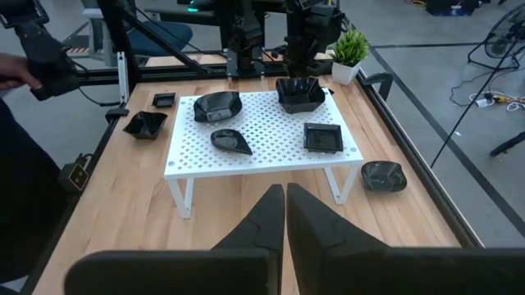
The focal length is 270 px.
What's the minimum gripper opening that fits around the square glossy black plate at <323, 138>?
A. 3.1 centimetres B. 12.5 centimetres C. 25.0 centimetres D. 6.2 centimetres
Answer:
D
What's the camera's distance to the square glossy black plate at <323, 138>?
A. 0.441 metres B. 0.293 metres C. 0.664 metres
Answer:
A
